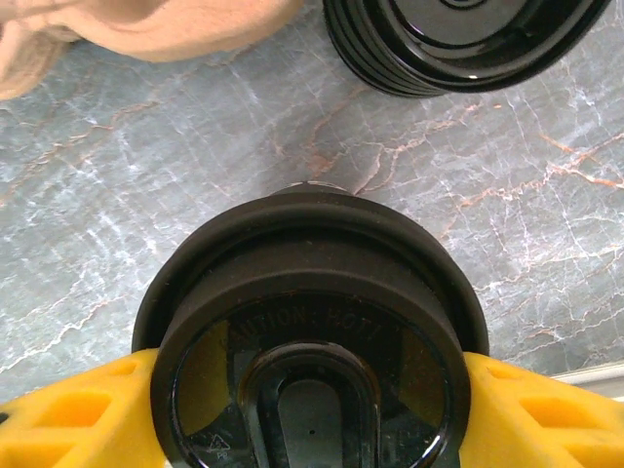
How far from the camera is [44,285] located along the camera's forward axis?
0.233 meters

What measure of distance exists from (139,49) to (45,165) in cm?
11.8

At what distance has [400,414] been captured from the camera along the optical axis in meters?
0.083

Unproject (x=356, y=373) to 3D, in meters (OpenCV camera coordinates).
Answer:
(0.008, 0.029, 0.076)

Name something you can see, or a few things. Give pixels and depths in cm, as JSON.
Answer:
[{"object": "takeout coffee", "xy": [310, 341], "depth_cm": 7.6}, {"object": "grey table", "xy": [98, 195], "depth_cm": 21.8}]

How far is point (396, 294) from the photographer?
7.3cm

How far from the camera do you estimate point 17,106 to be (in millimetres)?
205

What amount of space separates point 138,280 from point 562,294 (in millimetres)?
258

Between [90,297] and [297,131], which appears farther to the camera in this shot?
[90,297]

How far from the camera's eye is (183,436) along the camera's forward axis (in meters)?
0.082

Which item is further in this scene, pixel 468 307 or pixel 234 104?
pixel 234 104

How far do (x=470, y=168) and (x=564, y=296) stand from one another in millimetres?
102

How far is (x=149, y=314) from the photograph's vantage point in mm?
91

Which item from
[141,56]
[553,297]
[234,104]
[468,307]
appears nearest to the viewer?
[468,307]

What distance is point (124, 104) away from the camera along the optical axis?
20.5 cm

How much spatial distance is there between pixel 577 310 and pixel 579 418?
0.200 metres

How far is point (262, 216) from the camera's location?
8.3 centimetres

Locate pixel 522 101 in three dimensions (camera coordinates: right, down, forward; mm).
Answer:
(110, -69, 202)
